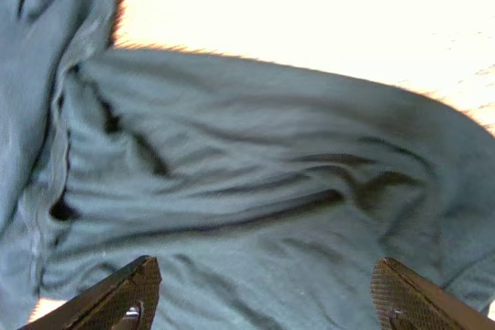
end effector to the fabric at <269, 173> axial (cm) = 11.5
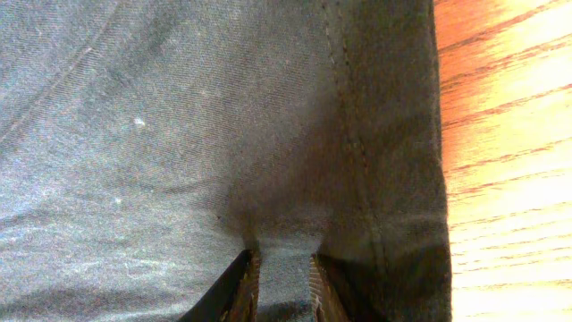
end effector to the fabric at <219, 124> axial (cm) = 0.6
